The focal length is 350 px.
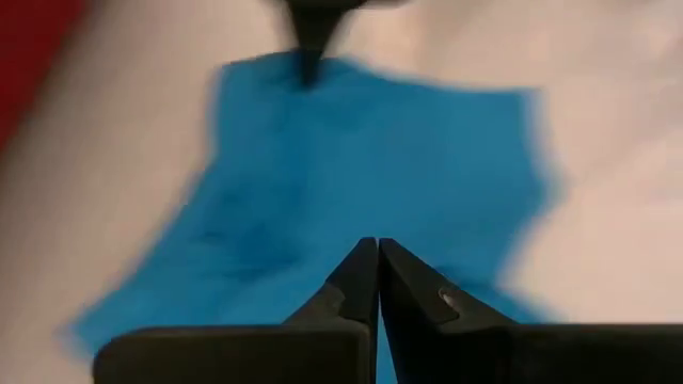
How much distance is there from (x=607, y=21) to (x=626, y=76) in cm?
6.7

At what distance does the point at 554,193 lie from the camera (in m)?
0.265

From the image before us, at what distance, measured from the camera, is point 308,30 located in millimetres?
209

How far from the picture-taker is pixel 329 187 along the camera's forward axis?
254 mm

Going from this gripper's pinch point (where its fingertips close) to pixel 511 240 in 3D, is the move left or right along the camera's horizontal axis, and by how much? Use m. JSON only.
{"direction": "right", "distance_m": 0.110}

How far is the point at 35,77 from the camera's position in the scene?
0.310m

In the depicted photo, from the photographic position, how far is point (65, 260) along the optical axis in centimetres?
24.1

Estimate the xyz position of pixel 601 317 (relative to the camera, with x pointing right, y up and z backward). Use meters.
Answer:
(0.171, -0.081, -0.227)

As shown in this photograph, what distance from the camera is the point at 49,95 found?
307mm

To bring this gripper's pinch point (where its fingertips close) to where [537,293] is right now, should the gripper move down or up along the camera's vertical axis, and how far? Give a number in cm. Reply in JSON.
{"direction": "down", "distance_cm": 4.8}

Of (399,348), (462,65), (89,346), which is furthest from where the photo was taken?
(462,65)

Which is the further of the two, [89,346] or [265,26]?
[265,26]

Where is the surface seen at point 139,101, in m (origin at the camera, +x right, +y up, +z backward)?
(-0.183, 0.084, -0.306)

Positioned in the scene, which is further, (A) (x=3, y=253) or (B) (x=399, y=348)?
(A) (x=3, y=253)

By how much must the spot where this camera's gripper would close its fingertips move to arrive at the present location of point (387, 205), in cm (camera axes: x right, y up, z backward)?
(2.1, 1.2, -14.1)

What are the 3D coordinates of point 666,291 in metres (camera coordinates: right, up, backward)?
(0.221, -0.066, -0.235)

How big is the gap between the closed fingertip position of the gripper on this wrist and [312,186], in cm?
15.1

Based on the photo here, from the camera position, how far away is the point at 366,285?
0.239 feet

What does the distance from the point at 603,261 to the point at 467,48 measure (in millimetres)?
212

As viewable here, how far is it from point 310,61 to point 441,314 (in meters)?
0.203

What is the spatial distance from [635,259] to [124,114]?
0.421 meters

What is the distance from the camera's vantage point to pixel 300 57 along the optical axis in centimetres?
22.4

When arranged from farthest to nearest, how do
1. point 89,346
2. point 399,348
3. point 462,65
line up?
1. point 462,65
2. point 89,346
3. point 399,348

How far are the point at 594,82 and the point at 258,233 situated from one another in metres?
0.318

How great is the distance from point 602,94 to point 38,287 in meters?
0.466

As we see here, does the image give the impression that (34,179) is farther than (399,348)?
Yes

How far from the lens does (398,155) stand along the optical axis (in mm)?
266
